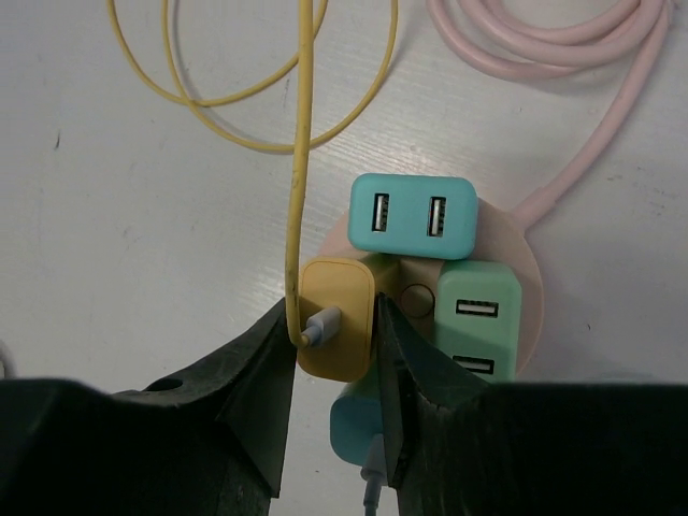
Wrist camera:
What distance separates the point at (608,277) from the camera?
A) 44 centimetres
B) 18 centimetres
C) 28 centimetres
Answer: B) 18 centimetres
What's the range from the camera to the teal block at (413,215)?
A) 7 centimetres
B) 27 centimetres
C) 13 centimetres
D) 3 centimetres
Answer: C) 13 centimetres
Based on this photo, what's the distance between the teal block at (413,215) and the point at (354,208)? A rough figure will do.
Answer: 2 centimetres
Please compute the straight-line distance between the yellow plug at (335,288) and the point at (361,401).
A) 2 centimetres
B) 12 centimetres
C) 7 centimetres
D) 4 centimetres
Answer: D) 4 centimetres
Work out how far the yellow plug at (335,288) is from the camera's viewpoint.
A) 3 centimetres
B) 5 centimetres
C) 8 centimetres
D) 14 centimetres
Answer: D) 14 centimetres
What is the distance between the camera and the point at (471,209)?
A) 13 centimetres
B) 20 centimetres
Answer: A) 13 centimetres
